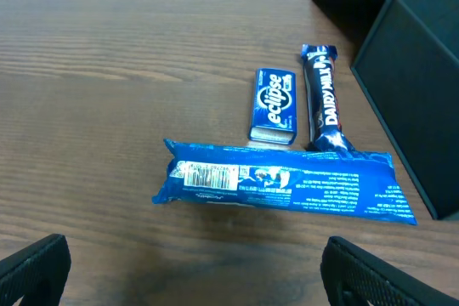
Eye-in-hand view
(1) If this photo were printed across a two-page spread, which page would the long blue biscuit bar at x=337, y=183 be on, left or right?
Solution: Right
(2) Which image half, right or left, should the arm drop a lid in so it shares a side with the long blue biscuit bar at x=337, y=183?
Solution: Right
